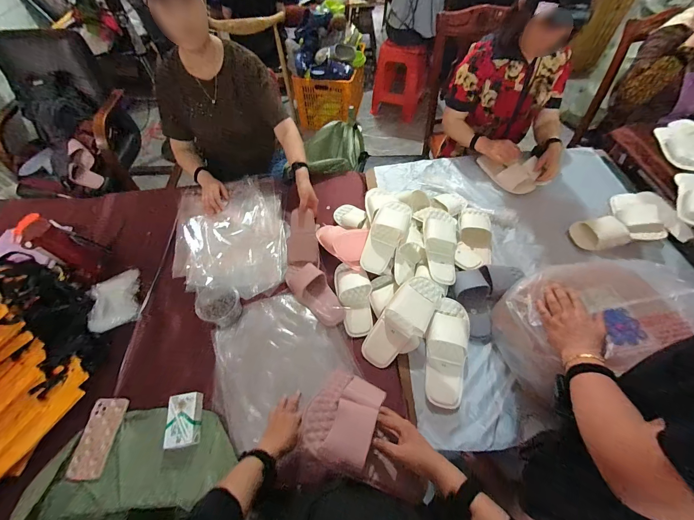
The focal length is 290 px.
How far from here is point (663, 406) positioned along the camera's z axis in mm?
572

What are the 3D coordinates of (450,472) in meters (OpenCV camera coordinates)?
(0.156, 0.322, 0.443)

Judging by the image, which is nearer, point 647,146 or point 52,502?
point 52,502

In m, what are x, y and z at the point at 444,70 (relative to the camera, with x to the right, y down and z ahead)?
(0.451, -0.879, 1.356)

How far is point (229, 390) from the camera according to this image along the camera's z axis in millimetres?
714

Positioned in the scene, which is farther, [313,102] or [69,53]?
[313,102]

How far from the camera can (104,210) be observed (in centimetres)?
103.3

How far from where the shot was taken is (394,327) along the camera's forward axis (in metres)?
0.768

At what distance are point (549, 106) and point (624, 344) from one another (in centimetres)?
90.7

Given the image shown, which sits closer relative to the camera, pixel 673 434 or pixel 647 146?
pixel 673 434

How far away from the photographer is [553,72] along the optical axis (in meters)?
0.981

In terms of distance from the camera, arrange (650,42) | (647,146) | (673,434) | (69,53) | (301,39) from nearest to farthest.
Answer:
1. (673,434)
2. (647,146)
3. (650,42)
4. (69,53)
5. (301,39)

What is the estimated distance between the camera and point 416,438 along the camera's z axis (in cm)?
48.7

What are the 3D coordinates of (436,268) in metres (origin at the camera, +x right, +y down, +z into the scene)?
(0.250, 0.024, 0.818)

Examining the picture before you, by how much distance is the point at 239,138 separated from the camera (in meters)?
1.082

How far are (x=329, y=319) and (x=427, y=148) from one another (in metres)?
1.216

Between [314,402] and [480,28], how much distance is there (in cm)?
155.5

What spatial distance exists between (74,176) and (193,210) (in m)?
0.853

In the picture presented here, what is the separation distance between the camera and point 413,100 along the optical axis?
2.089 meters

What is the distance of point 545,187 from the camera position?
39.21 inches

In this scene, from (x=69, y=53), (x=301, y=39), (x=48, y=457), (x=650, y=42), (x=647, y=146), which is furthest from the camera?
(x=301, y=39)

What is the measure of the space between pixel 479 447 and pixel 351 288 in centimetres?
48.2

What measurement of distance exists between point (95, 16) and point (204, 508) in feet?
9.359
